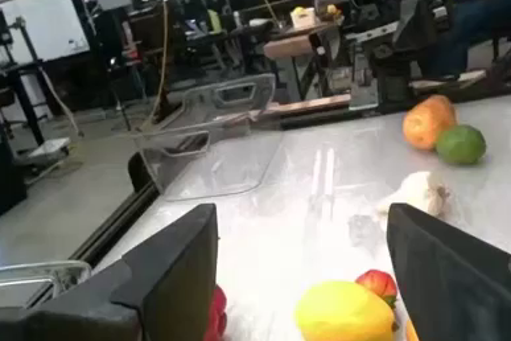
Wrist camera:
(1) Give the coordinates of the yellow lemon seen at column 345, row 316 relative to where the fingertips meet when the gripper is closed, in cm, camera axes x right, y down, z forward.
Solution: (4.2, 8.6, 16.1)
